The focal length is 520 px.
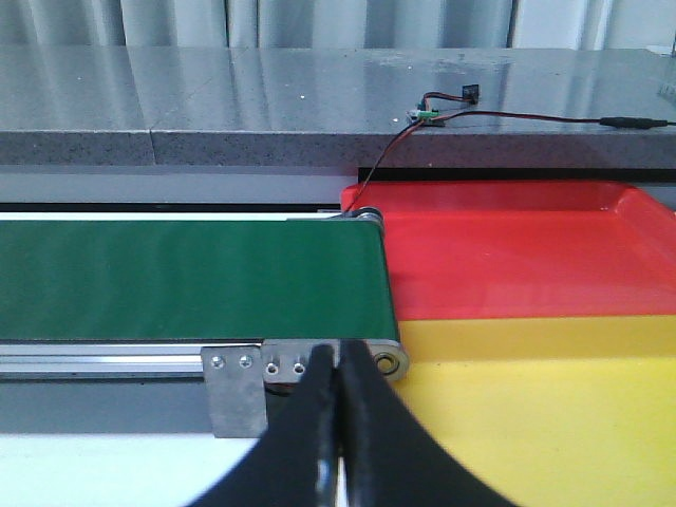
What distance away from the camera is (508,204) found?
0.581m

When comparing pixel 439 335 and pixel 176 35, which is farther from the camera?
pixel 176 35

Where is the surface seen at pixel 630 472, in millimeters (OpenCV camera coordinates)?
(163, 128, 290)

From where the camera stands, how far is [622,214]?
56.6cm

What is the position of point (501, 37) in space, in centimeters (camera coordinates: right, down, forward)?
(35.8, -43.9, 113.0)

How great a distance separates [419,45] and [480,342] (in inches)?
36.46

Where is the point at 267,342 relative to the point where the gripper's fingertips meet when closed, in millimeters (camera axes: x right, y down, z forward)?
(-40, 24, 170)

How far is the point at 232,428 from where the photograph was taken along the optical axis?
312 mm

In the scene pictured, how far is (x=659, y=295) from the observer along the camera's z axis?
442 mm

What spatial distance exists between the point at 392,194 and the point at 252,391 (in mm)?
330

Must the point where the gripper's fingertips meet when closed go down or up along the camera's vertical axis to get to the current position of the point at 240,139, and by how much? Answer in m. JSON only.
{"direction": "up", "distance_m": 0.139}

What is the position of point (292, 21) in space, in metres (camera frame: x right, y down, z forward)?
(-0.089, -0.459, 1.094)

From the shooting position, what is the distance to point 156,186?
0.589 metres

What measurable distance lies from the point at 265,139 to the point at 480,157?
0.746 feet

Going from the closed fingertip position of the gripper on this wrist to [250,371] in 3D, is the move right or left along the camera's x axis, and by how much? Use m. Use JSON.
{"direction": "left", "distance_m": 0.050}

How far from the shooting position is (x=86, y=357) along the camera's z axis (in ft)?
0.946

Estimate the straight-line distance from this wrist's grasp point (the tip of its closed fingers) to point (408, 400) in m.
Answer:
0.239

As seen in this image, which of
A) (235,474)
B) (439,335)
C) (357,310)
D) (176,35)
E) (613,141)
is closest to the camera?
(235,474)

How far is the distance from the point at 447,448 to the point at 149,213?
16.80 inches

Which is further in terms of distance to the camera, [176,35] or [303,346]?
[176,35]

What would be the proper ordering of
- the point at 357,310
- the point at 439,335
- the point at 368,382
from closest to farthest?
the point at 368,382 < the point at 357,310 < the point at 439,335

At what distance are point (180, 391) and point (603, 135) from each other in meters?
0.471

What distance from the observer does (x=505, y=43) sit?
1.134 meters

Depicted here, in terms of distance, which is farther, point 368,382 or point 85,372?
point 85,372

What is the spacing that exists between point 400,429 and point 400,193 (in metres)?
0.509

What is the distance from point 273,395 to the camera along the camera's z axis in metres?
0.309

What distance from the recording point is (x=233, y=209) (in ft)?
1.981
